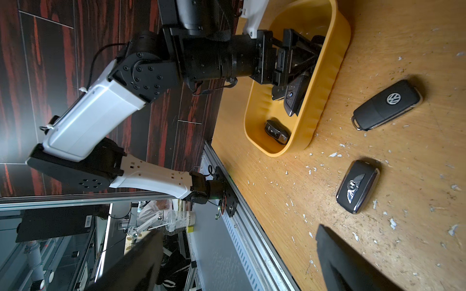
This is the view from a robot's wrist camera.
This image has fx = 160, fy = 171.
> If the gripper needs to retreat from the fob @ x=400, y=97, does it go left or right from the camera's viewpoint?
left
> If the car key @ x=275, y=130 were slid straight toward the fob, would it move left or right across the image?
right
